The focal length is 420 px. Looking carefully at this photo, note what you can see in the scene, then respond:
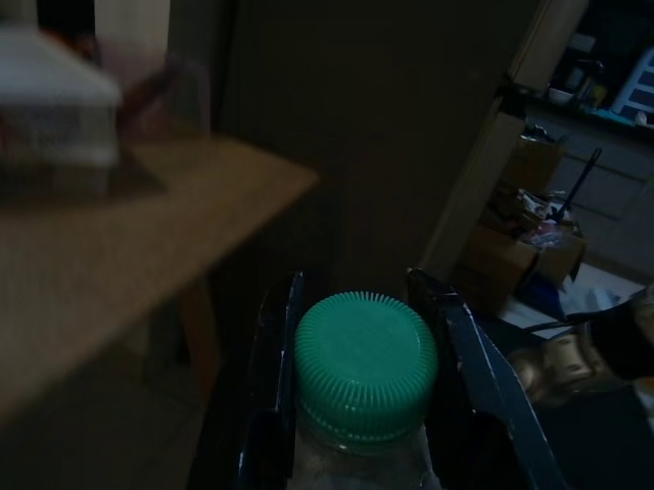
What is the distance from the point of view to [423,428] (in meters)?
0.09

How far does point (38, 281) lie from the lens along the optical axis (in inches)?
10.14

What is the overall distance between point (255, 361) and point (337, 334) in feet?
0.05

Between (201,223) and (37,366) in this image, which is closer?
(37,366)

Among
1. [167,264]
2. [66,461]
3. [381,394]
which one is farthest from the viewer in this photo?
[66,461]

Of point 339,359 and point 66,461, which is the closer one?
point 339,359

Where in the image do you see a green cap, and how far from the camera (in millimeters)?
[366,358], 76 millimeters

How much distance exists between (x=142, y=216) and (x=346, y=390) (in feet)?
1.10

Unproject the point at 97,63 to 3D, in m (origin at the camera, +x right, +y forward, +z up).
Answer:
(-0.256, 0.447, 0.197)

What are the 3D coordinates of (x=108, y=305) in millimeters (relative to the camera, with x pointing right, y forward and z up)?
(-141, 260, -39)

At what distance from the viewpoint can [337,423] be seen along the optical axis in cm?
7.4

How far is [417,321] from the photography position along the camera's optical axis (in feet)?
0.28

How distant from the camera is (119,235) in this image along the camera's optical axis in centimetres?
32.5

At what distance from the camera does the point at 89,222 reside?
327 millimetres

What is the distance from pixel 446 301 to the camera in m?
0.09

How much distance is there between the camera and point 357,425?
0.07m

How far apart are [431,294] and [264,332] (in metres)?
0.04

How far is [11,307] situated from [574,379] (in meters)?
0.42
